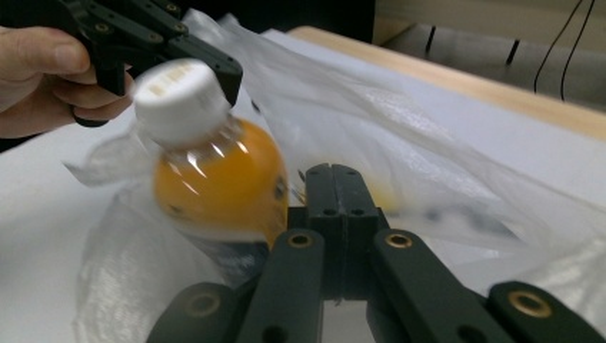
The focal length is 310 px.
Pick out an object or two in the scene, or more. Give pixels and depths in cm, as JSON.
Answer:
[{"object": "bottle", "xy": [215, 187], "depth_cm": 11.9}]

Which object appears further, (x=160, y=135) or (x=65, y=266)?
(x=65, y=266)

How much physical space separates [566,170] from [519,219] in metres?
0.07

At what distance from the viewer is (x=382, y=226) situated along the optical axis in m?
0.08

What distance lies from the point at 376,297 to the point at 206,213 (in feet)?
0.25

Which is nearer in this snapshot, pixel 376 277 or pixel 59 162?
pixel 376 277

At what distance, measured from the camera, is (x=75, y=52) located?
0.16 meters

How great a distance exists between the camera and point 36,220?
320 mm

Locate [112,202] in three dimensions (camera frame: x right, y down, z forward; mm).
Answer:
(-197, 32, 320)

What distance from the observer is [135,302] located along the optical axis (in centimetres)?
23.6

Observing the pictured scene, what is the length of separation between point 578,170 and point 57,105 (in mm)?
402

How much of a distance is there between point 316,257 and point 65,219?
13.86 inches

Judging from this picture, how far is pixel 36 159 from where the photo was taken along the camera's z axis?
40.5 centimetres

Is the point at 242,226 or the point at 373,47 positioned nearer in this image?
the point at 242,226

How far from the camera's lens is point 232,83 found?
0.528 feet

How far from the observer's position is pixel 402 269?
2.38 inches

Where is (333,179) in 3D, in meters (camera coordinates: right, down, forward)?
(0.010, 0.003, 0.101)

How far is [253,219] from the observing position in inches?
4.58
